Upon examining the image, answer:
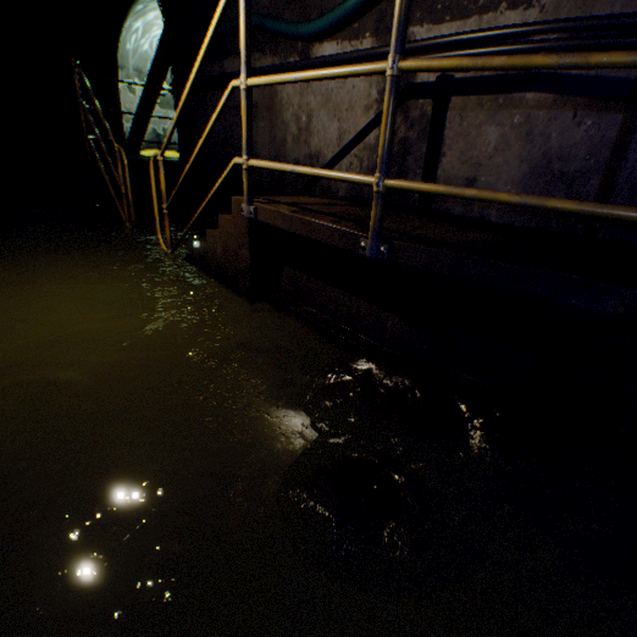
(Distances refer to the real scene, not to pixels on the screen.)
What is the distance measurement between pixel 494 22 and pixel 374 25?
115cm

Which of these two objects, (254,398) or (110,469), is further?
(254,398)

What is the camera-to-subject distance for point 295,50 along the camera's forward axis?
4234mm

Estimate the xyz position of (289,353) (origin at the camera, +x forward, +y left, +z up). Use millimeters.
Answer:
(2699, 195, -244)

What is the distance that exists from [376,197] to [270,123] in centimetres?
357

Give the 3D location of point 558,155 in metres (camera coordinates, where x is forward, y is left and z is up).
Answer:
(2.54, -1.57, 1.06)

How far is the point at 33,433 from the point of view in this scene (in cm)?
195

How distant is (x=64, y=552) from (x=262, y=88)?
195 inches

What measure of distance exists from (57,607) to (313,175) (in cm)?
213

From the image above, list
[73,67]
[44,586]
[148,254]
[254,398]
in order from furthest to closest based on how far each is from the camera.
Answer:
[73,67] > [148,254] > [254,398] > [44,586]

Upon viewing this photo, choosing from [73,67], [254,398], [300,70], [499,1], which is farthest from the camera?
[73,67]

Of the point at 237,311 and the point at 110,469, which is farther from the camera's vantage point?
the point at 237,311

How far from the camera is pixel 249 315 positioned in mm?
3170

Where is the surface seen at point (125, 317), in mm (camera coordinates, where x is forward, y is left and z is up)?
(3280, 1580, -2)

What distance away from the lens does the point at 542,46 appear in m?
2.40

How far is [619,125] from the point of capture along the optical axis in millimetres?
2333

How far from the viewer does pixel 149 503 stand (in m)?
1.60

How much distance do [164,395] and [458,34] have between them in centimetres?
308

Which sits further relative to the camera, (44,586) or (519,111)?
(519,111)

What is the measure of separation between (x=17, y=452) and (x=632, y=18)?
12.5 feet

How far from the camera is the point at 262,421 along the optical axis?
2.13m

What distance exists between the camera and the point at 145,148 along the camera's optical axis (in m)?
14.9

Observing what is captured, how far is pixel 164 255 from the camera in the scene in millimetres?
4638
